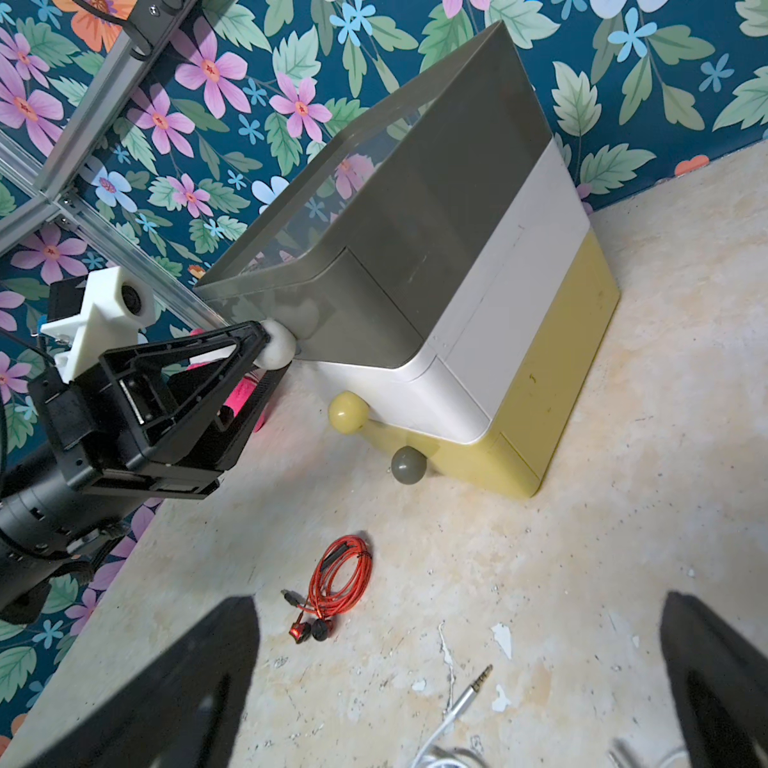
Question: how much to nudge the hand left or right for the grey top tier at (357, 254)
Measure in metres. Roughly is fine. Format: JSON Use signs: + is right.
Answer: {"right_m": -0.04}

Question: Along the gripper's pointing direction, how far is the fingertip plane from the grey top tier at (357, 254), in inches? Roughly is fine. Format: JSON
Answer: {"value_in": 5}

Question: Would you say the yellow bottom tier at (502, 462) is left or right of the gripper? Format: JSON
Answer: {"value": "right"}

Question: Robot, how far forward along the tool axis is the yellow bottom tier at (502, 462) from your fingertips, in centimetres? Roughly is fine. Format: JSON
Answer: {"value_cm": 16}

